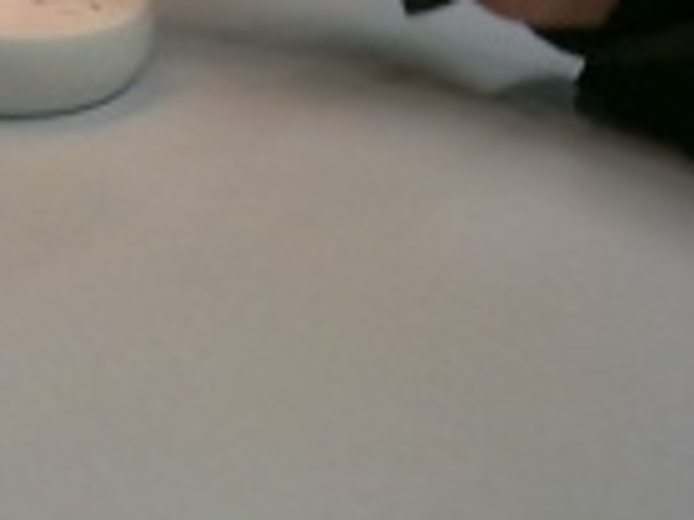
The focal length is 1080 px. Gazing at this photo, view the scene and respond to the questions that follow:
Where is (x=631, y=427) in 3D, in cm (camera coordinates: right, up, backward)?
(6.9, -4.2, -27.8)

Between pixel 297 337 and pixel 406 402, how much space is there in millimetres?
34

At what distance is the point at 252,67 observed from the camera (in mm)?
433

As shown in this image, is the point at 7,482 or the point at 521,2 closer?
the point at 7,482

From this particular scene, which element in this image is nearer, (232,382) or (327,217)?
(232,382)

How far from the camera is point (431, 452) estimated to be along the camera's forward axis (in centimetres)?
25.1

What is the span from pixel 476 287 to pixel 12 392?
5.59 inches

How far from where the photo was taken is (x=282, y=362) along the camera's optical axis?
0.27 metres

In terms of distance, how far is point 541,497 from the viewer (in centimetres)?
24.6

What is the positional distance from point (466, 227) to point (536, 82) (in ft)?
0.49

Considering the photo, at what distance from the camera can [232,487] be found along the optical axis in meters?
0.23

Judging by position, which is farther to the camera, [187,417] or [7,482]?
[187,417]

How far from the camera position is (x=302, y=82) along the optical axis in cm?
43.0

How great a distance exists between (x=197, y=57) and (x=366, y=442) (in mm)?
226

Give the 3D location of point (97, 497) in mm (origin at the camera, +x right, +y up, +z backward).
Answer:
(-51, -48, -213)

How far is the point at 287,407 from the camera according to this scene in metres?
0.25

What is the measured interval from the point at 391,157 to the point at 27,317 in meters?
0.16

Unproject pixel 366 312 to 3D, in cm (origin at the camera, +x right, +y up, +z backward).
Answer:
(0.5, -1.5, -29.7)

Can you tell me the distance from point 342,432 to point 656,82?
0.23 m

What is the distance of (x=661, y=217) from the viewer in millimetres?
389

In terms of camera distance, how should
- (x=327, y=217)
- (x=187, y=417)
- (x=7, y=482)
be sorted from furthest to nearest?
(x=327, y=217) > (x=187, y=417) > (x=7, y=482)

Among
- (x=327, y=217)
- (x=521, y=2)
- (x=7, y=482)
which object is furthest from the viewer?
(x=521, y=2)

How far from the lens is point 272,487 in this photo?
0.749 feet
